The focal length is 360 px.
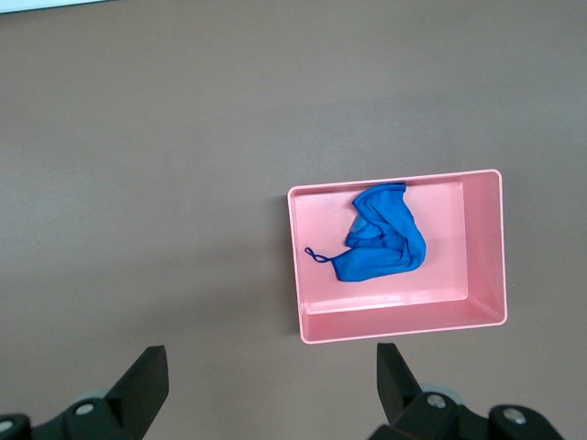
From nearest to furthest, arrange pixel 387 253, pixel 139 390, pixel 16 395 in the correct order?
1. pixel 139 390
2. pixel 387 253
3. pixel 16 395

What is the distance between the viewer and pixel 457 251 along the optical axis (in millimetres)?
636

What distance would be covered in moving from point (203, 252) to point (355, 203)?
0.918 ft

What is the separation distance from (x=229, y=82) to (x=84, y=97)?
0.821 ft

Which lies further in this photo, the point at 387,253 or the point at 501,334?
the point at 501,334

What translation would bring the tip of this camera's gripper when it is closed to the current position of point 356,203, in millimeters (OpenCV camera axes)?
(113, -91, 436)

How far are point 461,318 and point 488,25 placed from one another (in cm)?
50.1

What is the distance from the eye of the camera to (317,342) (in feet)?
1.788

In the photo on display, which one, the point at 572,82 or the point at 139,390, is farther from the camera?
the point at 572,82

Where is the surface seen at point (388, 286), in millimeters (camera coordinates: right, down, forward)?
(167, 118, 641)

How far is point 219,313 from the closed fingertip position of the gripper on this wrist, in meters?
0.502

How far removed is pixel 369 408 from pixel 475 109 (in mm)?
574

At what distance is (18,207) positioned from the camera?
61.7 cm

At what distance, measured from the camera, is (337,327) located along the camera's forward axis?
0.588 meters

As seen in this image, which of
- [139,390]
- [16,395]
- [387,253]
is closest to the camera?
[139,390]

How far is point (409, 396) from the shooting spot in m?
0.113

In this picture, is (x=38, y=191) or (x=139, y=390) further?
(x=38, y=191)

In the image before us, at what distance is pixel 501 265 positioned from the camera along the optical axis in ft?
1.793

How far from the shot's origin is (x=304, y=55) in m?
0.603

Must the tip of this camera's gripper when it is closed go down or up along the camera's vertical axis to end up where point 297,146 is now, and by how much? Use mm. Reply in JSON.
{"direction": "up", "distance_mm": 190}

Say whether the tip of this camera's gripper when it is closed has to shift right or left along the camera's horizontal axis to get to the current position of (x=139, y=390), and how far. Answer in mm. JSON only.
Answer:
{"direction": "left", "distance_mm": 44}

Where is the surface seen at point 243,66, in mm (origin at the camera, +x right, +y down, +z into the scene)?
(-89, -265, 603)

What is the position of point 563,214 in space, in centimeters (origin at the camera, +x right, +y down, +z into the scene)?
(48.1, -1.3, 63.1)

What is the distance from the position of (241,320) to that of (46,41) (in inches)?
22.98

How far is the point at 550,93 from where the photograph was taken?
614 mm

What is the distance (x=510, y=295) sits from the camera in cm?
64.3

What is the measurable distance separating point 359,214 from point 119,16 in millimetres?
529
